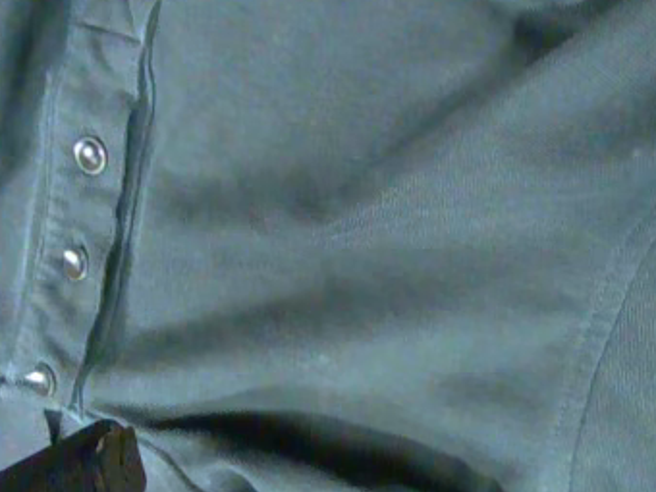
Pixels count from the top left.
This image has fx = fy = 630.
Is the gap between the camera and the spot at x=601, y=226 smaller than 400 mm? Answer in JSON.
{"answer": true}

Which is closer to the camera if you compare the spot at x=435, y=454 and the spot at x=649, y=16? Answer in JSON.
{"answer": "spot at x=649, y=16"}

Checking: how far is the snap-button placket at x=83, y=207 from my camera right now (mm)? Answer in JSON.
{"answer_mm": 221}

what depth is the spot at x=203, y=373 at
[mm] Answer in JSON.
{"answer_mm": 222}

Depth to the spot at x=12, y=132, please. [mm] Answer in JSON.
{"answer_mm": 221}

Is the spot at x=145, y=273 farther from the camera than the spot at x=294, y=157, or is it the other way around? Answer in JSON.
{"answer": "spot at x=145, y=273"}

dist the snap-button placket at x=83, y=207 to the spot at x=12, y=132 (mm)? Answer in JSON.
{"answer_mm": 33}

